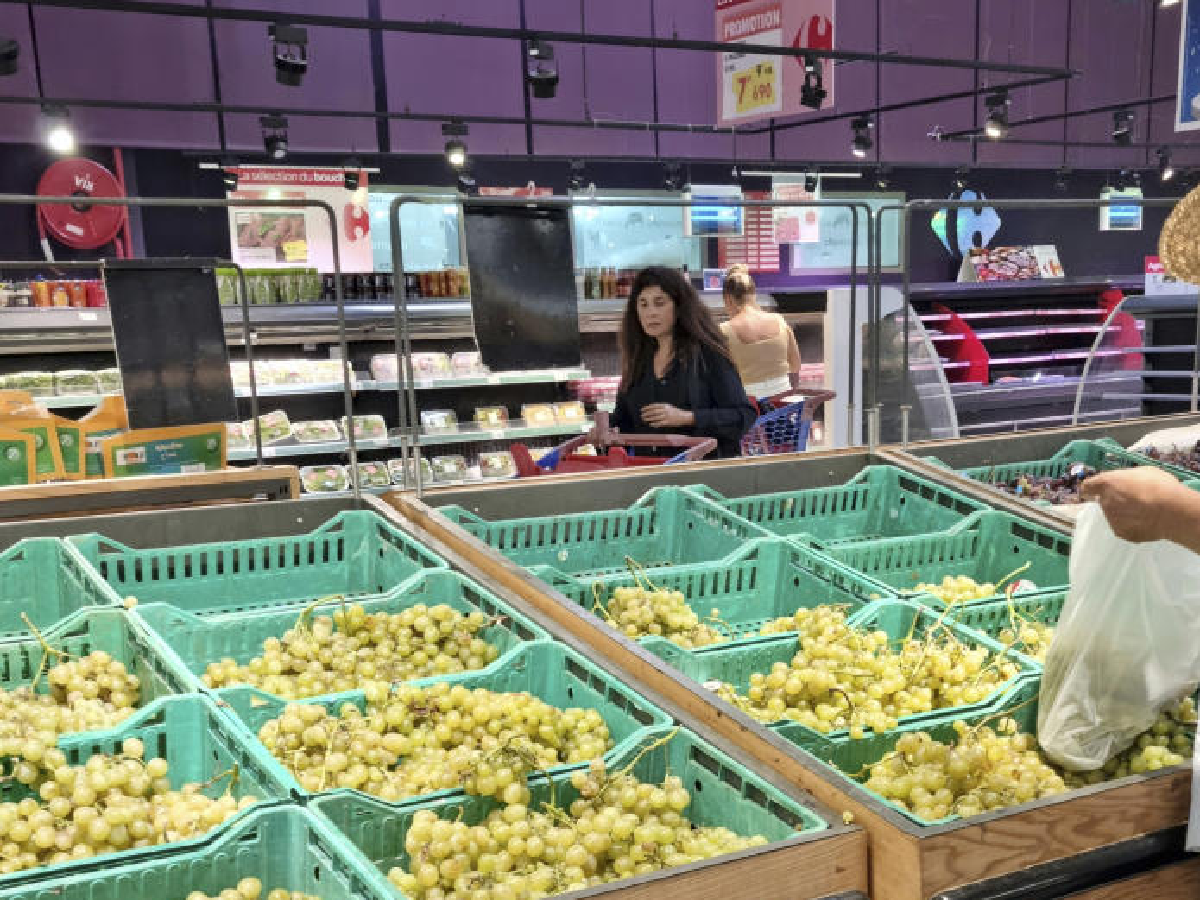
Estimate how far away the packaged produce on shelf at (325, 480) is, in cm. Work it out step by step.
Endpoints: (300, 480), (350, 477)
True span: about 27.6 cm
Span in the image = sqrt((350 - 300)^2 + (480 - 477)^2) = 50 px
Focal length: about 1330 px
Depth = focal length * true span / span in the image = 1330 * 27.6 / 50 = 734.2 cm
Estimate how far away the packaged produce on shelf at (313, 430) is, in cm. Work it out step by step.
Endpoints: (291, 433), (341, 430)
True span: about 27.7 cm
Span in the image = sqrt((341 - 291)^2 + (433 - 430)^2) = 50 px
Depth = focal length * true span / span in the image = 1330 * 27.7 / 50 = 736.8 cm
